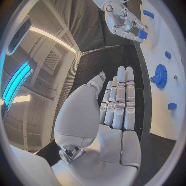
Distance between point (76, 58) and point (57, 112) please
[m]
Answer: about 1.447 m
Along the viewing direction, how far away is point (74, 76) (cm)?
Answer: about 125.6 cm
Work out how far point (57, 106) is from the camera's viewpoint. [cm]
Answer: about 128.2 cm
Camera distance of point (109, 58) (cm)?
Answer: about 90.3 cm
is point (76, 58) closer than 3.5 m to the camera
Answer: yes
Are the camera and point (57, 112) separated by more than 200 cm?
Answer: no
